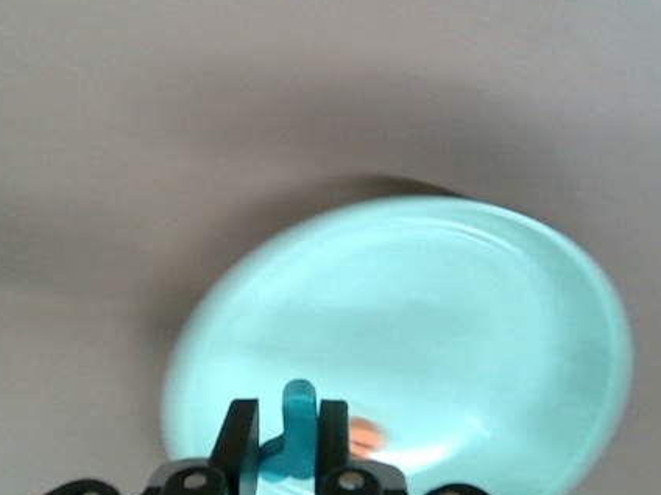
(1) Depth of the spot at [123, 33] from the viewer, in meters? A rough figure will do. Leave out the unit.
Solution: 0.21
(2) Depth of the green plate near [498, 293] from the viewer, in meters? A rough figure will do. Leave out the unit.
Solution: 0.27
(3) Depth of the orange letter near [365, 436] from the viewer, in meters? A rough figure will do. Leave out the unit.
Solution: 0.29
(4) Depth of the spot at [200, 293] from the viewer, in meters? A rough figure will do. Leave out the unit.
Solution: 0.26
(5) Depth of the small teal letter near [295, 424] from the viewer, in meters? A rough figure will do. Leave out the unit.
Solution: 0.15
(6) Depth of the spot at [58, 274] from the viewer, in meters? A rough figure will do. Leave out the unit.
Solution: 0.24
